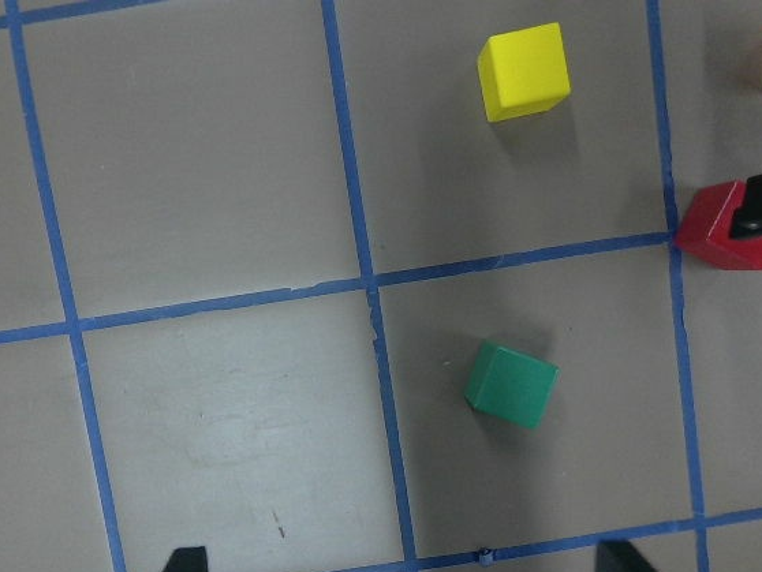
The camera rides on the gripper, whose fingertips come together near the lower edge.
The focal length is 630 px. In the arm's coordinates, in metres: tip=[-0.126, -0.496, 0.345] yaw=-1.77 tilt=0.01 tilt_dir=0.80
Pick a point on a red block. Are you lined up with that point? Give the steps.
Red block: at (703, 235)
Going straight down, the gripper lands at: (367, 357)
Offset right in the picture ≈ 0.243 m
Offset up in the picture ≈ 0.093 m
Picture right, in the arm's axes = (cos(yaw), sin(yaw)) = (cos(-1.77), sin(-1.77)) = (-0.198, -0.980)
Picture up, in the arm's axes = (-sin(yaw), cos(yaw)) = (0.980, -0.198)
Move = offset right × picture right + offset up × picture up = 0.243 × (-0.198, -0.980) + 0.093 × (0.980, -0.198) = (0.043, -0.257) m
Target = tip + move = (-0.126, -0.496) + (0.043, -0.257) = (-0.083, -0.753) m
Distance to move = √(0.043² + (-0.257)²) = 0.261 m
Lined up (within 0.02 m)? 0.261 ≥ 0.02, so no
